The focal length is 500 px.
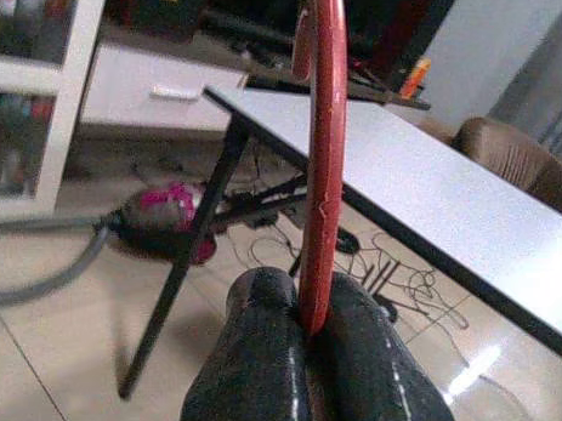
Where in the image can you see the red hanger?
(319, 131)

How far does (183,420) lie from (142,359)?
0.991 metres

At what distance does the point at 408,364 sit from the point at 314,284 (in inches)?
0.68

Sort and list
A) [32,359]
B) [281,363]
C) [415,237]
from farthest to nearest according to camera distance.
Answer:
[32,359], [415,237], [281,363]

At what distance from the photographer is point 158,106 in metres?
1.371

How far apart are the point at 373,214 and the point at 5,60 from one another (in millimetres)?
887

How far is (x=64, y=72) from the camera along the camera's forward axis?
44.69 inches

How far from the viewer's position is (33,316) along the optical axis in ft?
3.542

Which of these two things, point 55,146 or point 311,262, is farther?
point 55,146

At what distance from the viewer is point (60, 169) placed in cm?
125.0

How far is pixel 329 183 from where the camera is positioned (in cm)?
7.1

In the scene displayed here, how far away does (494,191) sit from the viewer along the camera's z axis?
0.999 metres

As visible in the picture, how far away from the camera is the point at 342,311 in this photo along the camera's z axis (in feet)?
0.245

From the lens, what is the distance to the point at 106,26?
46.66 inches

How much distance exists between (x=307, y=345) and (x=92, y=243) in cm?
136.1

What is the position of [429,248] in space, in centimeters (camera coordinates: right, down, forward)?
(18.1, 4.7, 60.8)

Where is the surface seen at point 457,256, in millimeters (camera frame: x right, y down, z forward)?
(216, 58, 608)

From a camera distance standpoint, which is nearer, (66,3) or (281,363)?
(281,363)
